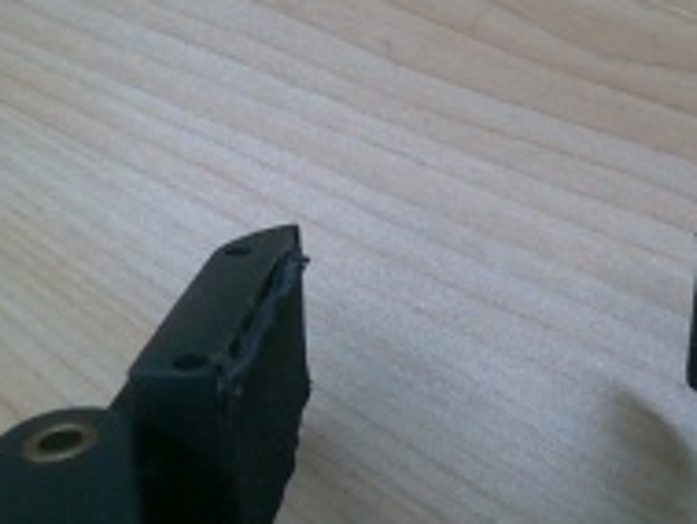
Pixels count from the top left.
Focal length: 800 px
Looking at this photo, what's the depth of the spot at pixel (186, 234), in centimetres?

roughly 13.1 cm

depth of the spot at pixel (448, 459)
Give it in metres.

roughly 0.110 m

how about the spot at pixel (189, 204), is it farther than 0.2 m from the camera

nope

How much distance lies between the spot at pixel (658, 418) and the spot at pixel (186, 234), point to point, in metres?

roughly 0.077 m

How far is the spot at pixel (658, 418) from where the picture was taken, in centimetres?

roughly 11.0 cm

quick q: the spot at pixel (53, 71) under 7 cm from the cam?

nope

